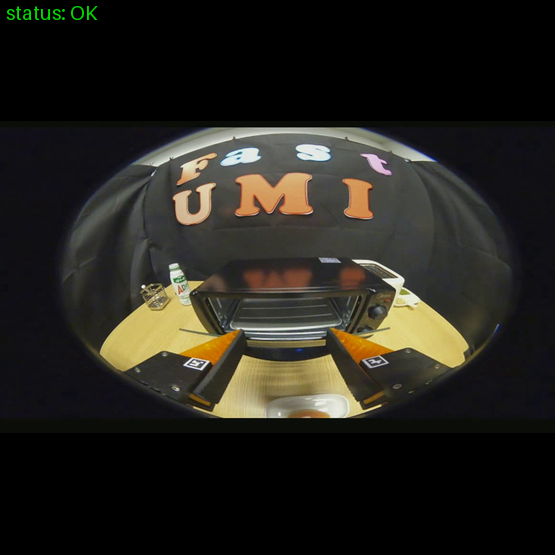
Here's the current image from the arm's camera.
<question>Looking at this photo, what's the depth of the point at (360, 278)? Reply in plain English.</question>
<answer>The distance between the lens and the point at (360, 278) is 25.2cm.</answer>
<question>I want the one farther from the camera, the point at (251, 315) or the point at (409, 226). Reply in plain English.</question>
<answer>Measured from the camera, the farther of the point at (251, 315) and the point at (409, 226) is the point at (409, 226).</answer>
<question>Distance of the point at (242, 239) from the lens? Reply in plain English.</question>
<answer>From the look of it, the point at (242, 239) is 82.0cm from the camera.</answer>
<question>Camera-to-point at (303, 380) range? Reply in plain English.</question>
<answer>The camera depth at the point at (303, 380) is 21.5cm.</answer>
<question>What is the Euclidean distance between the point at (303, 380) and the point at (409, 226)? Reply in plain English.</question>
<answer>The vector from the point at (303, 380) to the point at (409, 226) has a length of 104.4cm.</answer>
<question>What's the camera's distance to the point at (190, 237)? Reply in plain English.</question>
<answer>The distance from the camera to the point at (190, 237) is 84.6cm.</answer>
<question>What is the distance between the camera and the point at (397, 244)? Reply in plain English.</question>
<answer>The range from the camera to the point at (397, 244) is 71.3cm.</answer>
